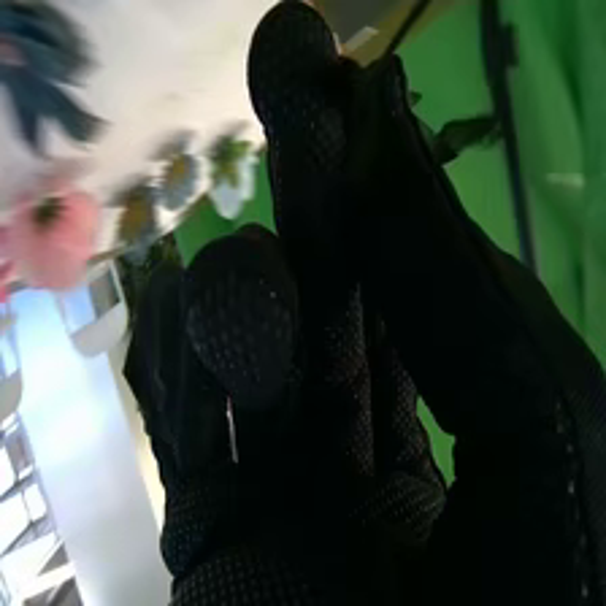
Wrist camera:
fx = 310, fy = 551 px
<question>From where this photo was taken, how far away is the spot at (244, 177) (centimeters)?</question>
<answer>29.2</answer>
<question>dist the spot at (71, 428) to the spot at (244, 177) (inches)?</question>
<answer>125.9</answer>
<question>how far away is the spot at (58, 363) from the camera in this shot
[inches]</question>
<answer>103.0</answer>
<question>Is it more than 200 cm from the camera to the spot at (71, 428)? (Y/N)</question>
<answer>Y</answer>
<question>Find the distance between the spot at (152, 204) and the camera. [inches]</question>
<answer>10.2</answer>
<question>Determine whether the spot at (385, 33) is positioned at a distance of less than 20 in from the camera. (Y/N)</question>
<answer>Y</answer>
